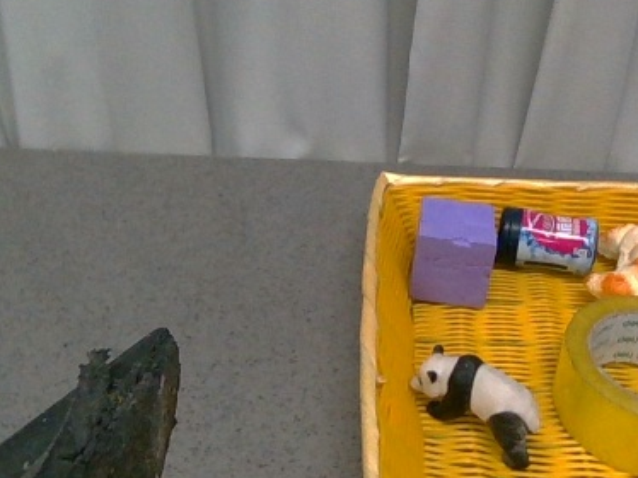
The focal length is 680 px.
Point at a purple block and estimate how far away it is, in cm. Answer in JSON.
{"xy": [458, 236], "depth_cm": 49.9}
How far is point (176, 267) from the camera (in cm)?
56.8
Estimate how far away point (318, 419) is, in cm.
44.3
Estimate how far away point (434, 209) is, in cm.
52.4
